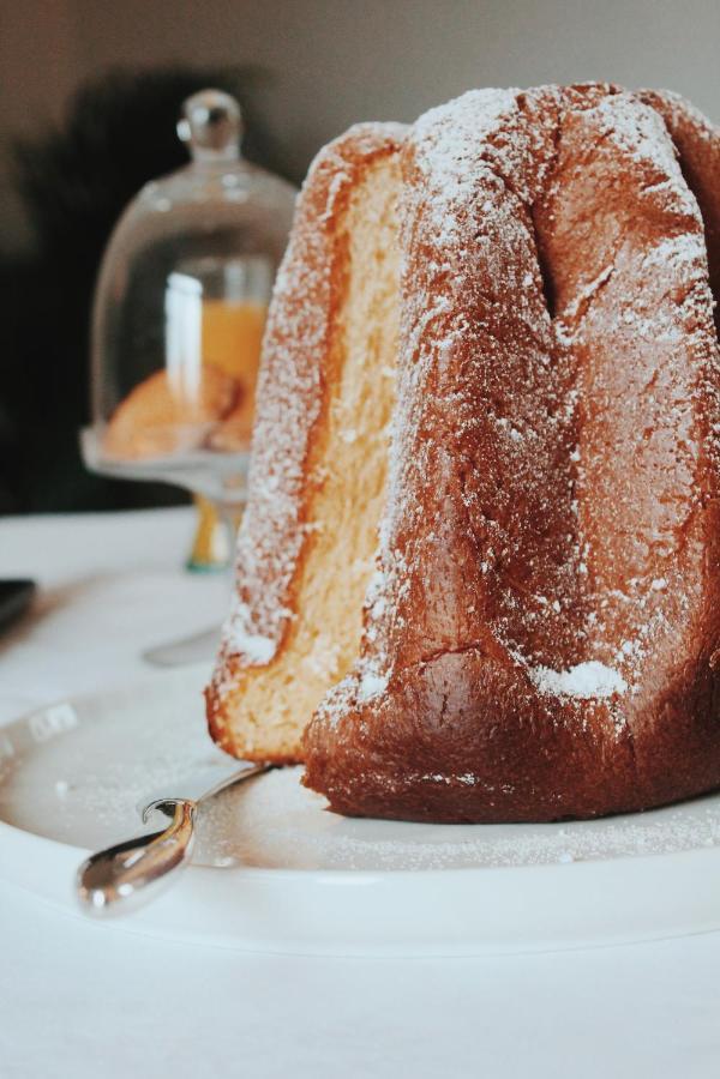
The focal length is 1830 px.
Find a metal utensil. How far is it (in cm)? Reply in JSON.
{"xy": [153, 850], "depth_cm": 58.2}
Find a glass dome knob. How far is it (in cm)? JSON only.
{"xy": [211, 126], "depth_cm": 120.0}
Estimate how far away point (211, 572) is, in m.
1.283
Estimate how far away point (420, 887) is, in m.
0.589
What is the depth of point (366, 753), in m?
0.649
